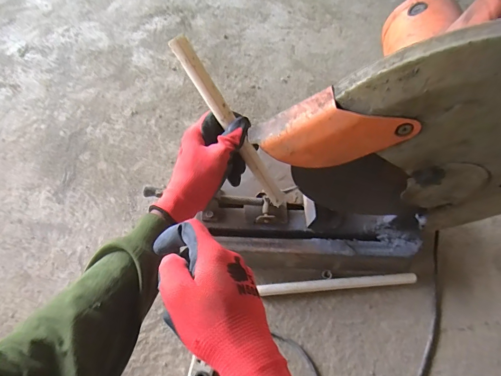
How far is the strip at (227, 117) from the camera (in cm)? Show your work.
Edges: (174, 37), (282, 204)
Physical size ≈ 25.4 cm
Apparent size = sqrt((282 - 174)^2 + (204 - 37)^2) = 199 px
Focal length ≈ 330 px
Distance from the camera = focal length * physical size / apparent size = 330 * 25.4 / 199 = 42.1 cm
